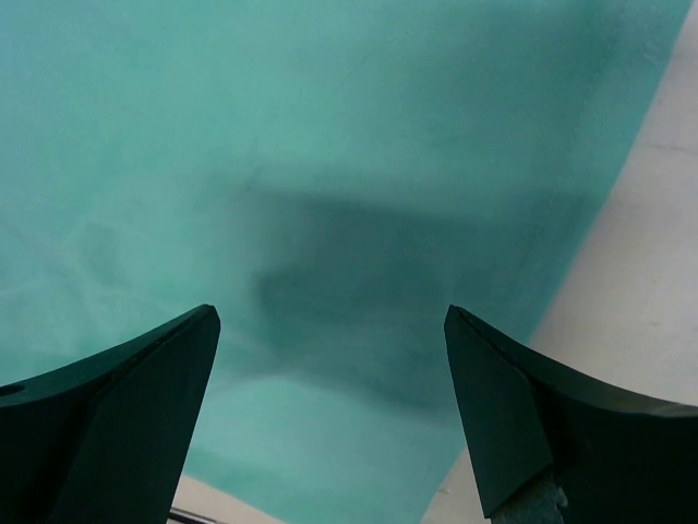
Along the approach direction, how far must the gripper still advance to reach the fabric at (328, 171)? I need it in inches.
1.2 in
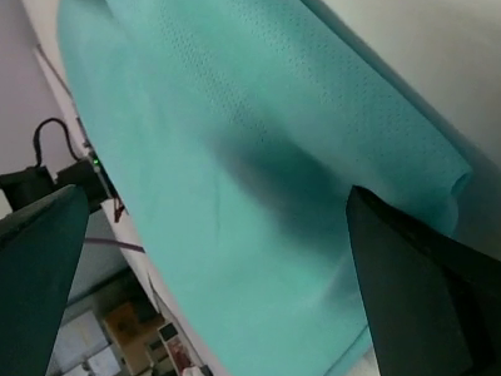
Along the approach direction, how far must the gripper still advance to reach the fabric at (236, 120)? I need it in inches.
0.9 in
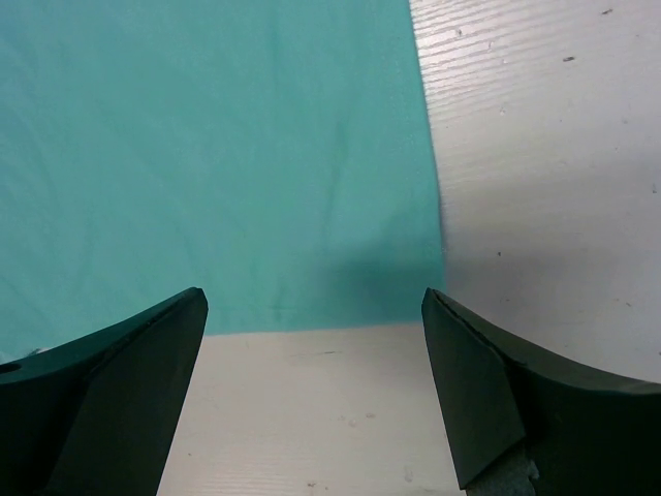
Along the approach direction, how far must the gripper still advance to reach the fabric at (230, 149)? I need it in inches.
4.8 in
